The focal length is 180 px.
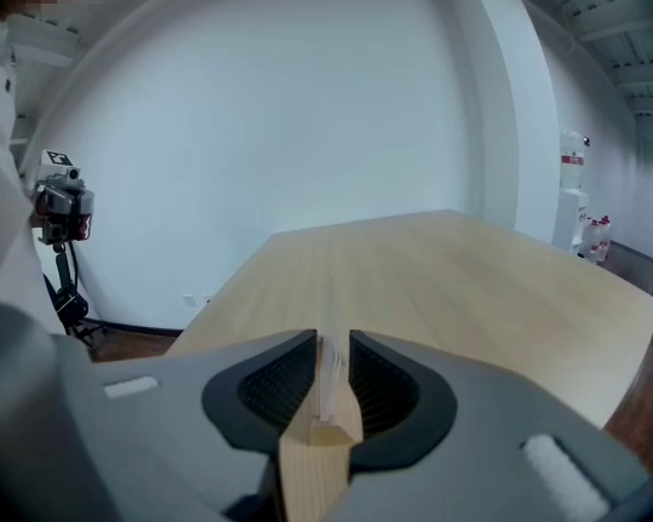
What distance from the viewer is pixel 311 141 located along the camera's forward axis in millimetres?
769

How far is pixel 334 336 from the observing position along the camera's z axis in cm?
28.2

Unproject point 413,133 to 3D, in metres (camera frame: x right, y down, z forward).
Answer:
(0.451, -0.646, 0.750)

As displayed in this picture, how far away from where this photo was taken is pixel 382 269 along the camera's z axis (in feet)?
1.463

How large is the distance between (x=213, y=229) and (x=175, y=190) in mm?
342

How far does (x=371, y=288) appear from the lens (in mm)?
381

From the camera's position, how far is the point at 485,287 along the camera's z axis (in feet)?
0.992

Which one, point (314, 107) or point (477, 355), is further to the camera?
point (314, 107)

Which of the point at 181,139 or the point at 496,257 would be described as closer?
the point at 496,257

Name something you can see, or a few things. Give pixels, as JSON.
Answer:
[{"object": "card", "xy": [328, 377]}]

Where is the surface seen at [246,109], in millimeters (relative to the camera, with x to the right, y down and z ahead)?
(-406, -740, 687)

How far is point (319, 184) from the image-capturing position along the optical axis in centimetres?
86.0

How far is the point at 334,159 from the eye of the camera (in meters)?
0.809

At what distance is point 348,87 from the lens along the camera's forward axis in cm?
65.6

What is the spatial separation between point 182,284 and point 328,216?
44.58 inches

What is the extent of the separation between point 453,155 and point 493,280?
86.2cm

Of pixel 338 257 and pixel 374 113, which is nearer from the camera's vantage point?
pixel 338 257

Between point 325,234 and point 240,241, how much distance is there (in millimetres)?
523
